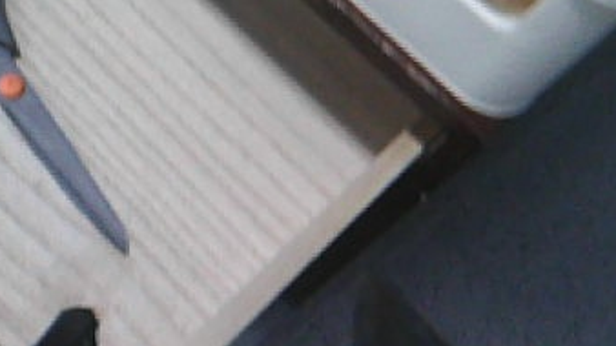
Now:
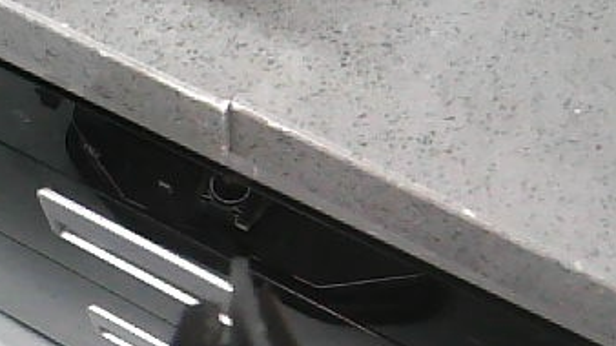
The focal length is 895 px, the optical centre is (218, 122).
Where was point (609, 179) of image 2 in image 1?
out of view
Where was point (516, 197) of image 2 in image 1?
out of view
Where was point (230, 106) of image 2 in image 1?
out of view
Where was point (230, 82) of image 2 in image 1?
out of view
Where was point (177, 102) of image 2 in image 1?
out of view
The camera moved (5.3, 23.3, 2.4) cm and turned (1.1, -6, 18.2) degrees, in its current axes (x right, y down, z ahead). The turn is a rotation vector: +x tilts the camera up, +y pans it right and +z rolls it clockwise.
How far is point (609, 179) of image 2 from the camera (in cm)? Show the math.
In image 1: out of view, so can't triangulate
Depth by eye ≈ 32.2 cm
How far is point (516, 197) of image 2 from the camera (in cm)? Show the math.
In image 1: out of view, so can't triangulate
Depth by eye ≈ 31.9 cm
